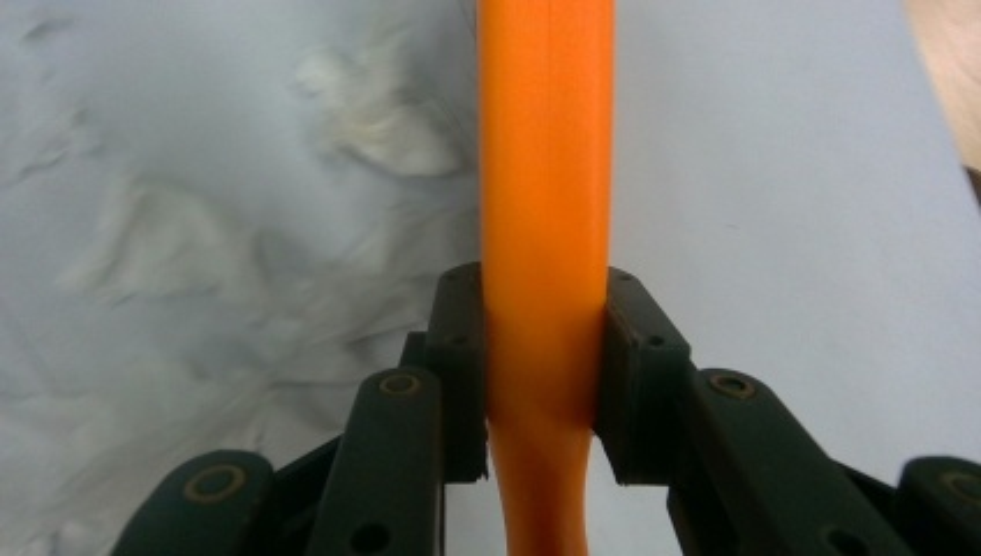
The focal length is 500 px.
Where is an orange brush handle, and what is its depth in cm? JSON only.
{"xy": [547, 38], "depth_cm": 7.6}
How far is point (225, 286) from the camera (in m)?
0.134
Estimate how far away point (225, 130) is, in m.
0.134
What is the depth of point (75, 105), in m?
0.126
